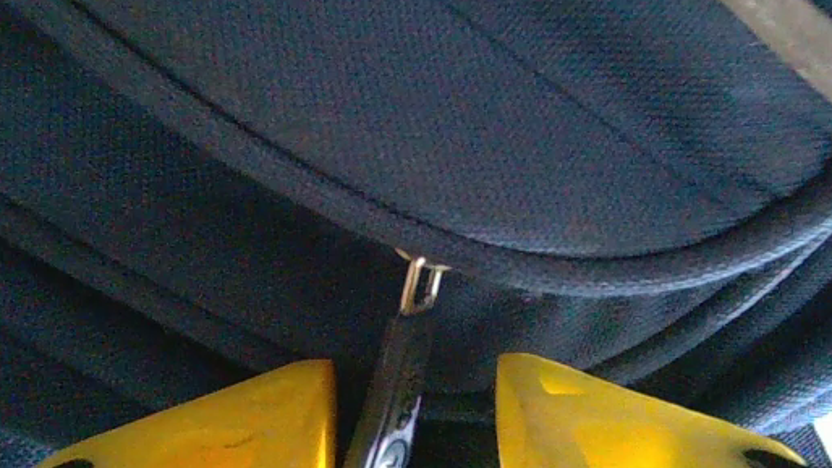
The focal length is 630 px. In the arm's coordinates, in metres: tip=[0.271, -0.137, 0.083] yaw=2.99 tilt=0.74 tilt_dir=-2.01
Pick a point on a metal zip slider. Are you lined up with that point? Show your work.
Metal zip slider: pixel (384, 439)
Where the gripper would land, going straight down: (417, 388)
Gap right in the image ≈ -0.005 m
Gap up in the image ≈ -0.006 m
Image right, in the arm's axes = (cos(yaw), sin(yaw)) = (cos(2.99), sin(2.99)) = (-0.989, 0.151)
Image up, in the arm's axes = (-sin(yaw), cos(yaw)) = (-0.151, -0.989)
Move = gap right × image right + gap up × image up = -0.005 × (-0.989, 0.151) + (-0.006) × (-0.151, -0.989) = (0.006, 0.005) m
Goal = tip + move = (0.271, -0.137) + (0.006, 0.005) = (0.277, -0.132) m
Distance to move = √(0.006² + 0.005²) = 0.008 m
Lined up (within 0.02 m)? 0.008 < 0.02, so yes
